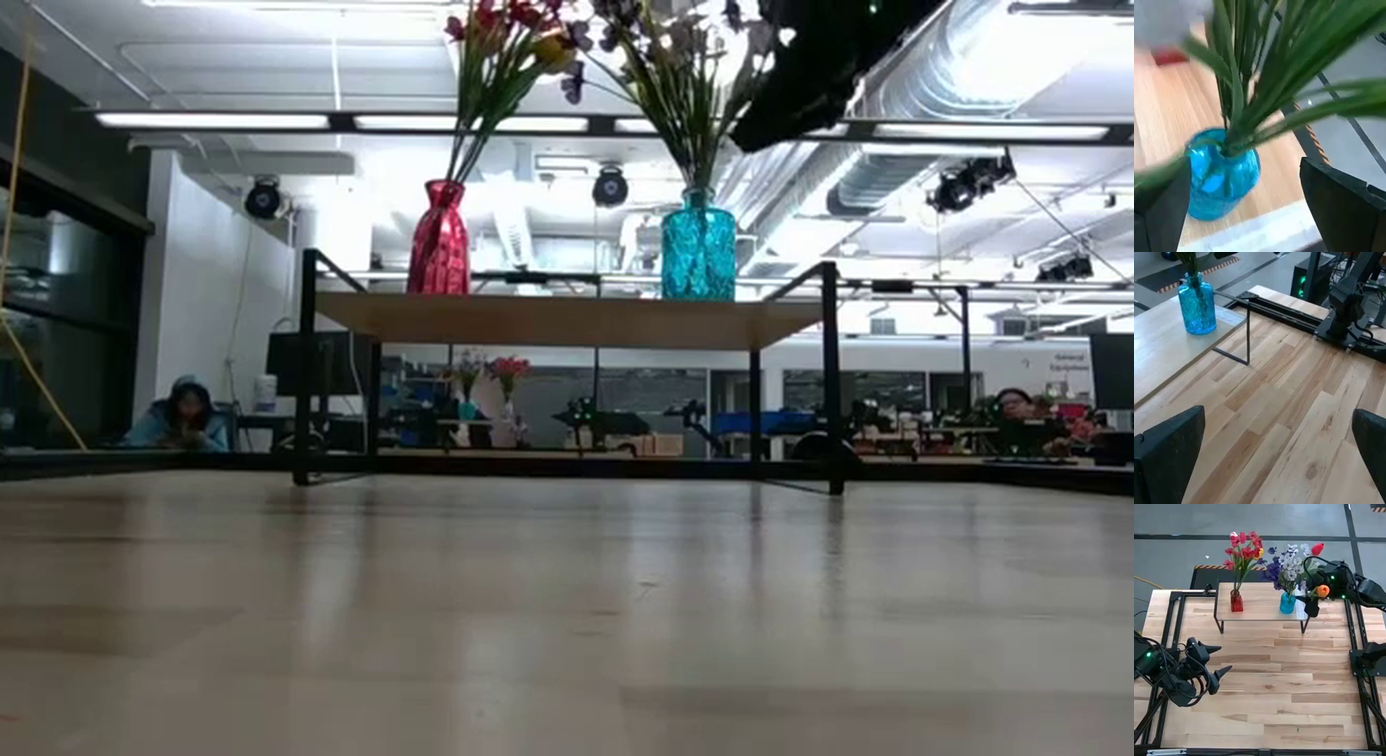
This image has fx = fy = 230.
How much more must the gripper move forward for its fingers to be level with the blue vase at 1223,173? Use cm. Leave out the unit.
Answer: 5.4
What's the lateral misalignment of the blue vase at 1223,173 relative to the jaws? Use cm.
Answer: left by 1.4
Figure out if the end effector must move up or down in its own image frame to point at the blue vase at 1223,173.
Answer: down
